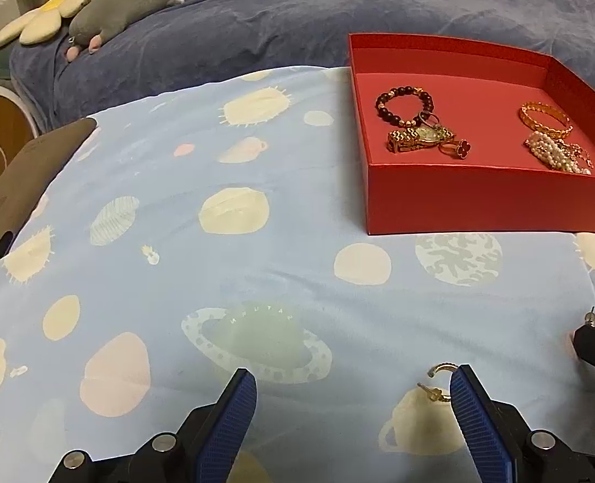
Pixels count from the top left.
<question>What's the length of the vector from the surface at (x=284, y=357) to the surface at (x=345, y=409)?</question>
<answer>3.6cm</answer>
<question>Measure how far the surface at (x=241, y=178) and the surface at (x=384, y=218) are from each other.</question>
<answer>10.6cm</answer>
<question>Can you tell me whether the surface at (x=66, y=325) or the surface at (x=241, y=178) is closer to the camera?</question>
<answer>the surface at (x=66, y=325)</answer>
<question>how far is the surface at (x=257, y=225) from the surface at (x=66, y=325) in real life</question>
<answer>14.0cm</answer>
